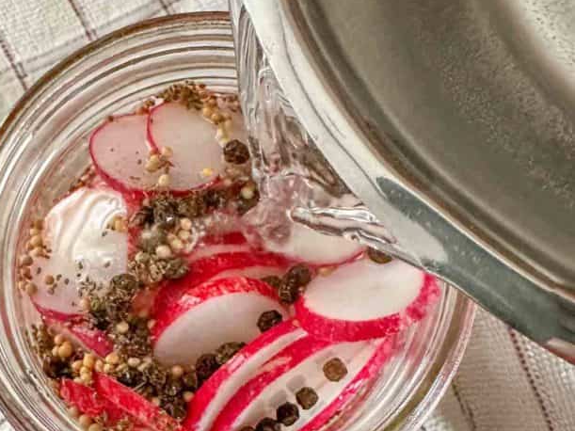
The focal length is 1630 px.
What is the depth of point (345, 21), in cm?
22.8
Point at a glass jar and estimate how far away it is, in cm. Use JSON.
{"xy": [48, 174], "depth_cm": 35.4}
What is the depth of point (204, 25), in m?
0.339
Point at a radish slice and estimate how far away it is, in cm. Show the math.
Pixel: (294, 379)
Edge pixels: (213, 428), (382, 343)
Span in pixels = sqrt((382 - 213)^2 + (428 - 343)^2) = 189 px
Physical span: about 3.8 cm
Distance from the camera = focal length * physical span / span in pixels = 1630 * 3.8 / 189 = 32.8 cm
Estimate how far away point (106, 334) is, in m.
0.335
